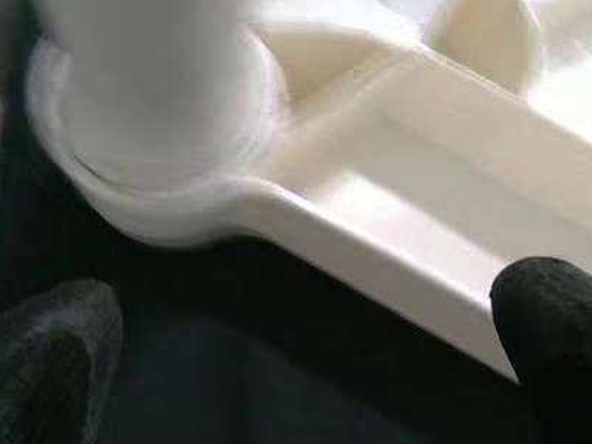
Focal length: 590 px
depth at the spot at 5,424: 6.1 centimeters
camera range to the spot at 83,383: 8.1 centimeters
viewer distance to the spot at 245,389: 16.1 centimeters
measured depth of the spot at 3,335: 7.1 centimeters
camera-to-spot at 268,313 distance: 16.6 centimeters
